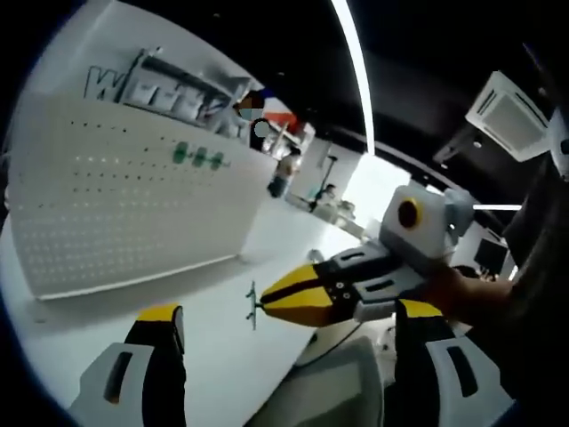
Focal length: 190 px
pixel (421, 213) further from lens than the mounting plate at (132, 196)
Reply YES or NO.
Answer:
NO
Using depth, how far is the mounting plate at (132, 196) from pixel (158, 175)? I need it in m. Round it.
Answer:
About 0.06 m
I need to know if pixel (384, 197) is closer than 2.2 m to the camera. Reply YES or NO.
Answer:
NO
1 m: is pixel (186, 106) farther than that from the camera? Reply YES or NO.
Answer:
YES
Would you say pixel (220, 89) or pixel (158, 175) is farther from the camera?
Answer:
Pixel (220, 89)
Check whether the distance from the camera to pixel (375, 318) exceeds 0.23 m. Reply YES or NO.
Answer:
NO
